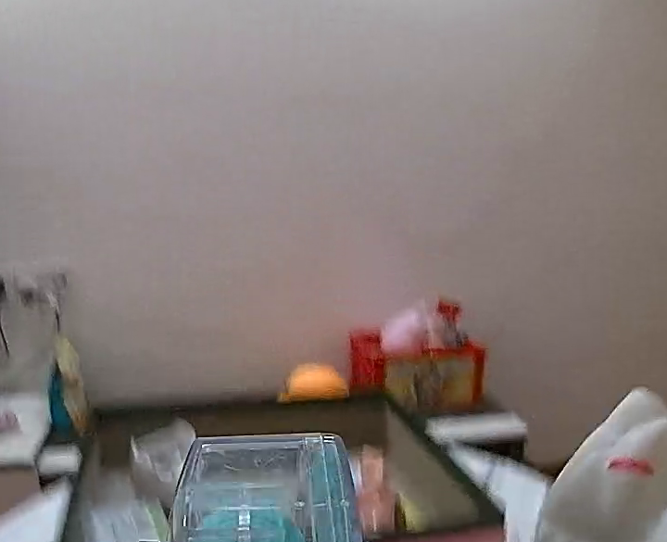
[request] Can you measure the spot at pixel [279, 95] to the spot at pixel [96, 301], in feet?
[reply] 2 ft
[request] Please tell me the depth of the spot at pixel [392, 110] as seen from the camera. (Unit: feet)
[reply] 5 ft
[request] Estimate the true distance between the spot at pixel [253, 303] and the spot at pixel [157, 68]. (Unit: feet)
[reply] 2 ft
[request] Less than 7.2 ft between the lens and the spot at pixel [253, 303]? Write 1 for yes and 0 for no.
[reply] 1
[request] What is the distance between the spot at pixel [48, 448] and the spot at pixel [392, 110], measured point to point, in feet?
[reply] 4 ft
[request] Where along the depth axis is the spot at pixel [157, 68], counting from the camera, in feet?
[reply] 4 ft
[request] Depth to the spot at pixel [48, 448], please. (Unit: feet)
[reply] 4 ft
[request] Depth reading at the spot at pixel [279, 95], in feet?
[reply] 5 ft
